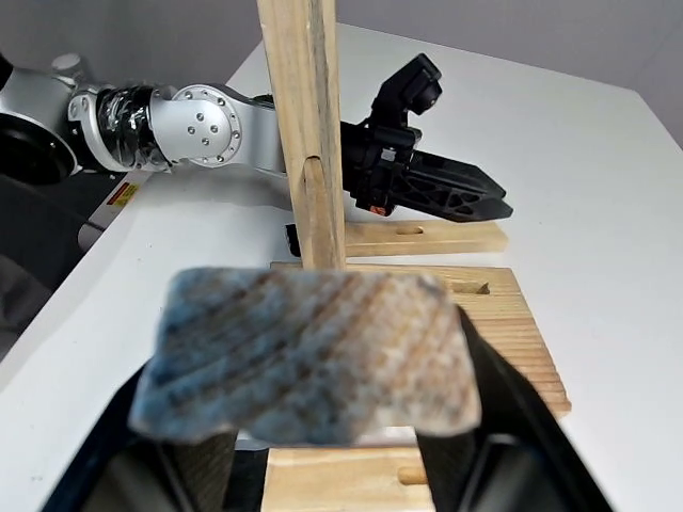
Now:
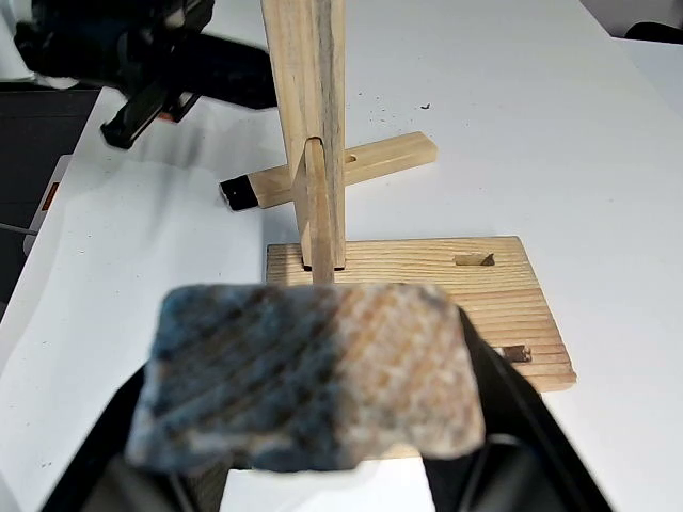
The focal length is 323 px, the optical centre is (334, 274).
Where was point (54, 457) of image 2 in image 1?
[46, 471]
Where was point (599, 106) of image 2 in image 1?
out of view
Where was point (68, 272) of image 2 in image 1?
[120, 277]
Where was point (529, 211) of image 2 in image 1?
[600, 329]
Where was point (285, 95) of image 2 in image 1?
moved
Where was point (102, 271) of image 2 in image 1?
[152, 285]
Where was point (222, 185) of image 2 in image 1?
[287, 227]
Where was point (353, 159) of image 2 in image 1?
[420, 231]
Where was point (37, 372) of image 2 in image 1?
[58, 373]
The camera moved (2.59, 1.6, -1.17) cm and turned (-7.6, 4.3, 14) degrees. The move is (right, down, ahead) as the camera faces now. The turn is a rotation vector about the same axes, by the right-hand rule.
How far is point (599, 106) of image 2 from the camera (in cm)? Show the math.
In image 1: out of view, so can't triangulate
Depth by eye ≈ 42.9 cm
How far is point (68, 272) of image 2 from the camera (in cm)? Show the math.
In image 1: (120, 277)
Lens distortion: small
Without the rotation = (120, 277) rotated by (7.6, -4.3, -14) degrees = (87, 291)
Shift in x = 87 - 68 = 19 px
Pixels from centre = 87 - 334 = -247 px
Depth = (focal length * move right - pixels from centre * move ahead) / shift = (323 * 2.59 - (-247) * (-1.17)) / 19 = (836.57 - 288.99) / 19 = 547.58 / 19 = 28.8 cm
